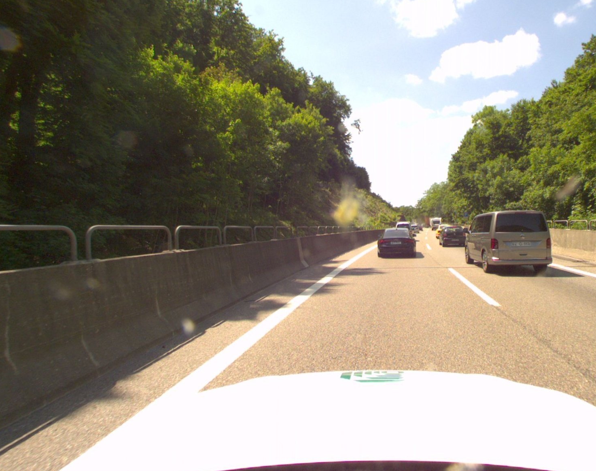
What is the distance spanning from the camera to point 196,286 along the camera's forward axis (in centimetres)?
711

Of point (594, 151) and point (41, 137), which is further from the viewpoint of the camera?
point (41, 137)

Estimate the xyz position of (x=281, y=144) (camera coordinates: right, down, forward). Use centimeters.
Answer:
(-162, -1091, 4820)

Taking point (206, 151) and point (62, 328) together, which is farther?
point (206, 151)

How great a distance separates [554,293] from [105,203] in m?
21.9

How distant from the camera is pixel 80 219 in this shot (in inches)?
821

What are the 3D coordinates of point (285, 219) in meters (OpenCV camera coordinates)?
(-1.36, -2.35, 60.24)

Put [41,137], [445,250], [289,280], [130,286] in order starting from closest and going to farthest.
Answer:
[130,286] < [289,280] < [445,250] < [41,137]

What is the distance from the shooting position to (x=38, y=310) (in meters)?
4.17

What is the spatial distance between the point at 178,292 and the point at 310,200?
61159 millimetres

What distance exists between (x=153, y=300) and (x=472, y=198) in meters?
71.8

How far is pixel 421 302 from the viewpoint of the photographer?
7.53 metres

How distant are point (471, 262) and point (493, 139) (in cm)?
4663

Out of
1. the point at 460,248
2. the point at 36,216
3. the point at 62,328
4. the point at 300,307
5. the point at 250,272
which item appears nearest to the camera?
the point at 62,328

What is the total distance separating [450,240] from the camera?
968 inches

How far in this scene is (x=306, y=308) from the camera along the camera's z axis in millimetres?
7453

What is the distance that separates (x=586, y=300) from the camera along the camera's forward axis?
22.2 ft

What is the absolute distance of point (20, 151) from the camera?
2736 centimetres

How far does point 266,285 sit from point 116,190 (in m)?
16.4

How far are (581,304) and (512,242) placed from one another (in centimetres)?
420

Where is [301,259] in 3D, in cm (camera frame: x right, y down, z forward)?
(25, 86, 1464)

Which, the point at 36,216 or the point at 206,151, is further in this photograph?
the point at 206,151

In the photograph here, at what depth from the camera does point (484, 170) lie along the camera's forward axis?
4852 cm
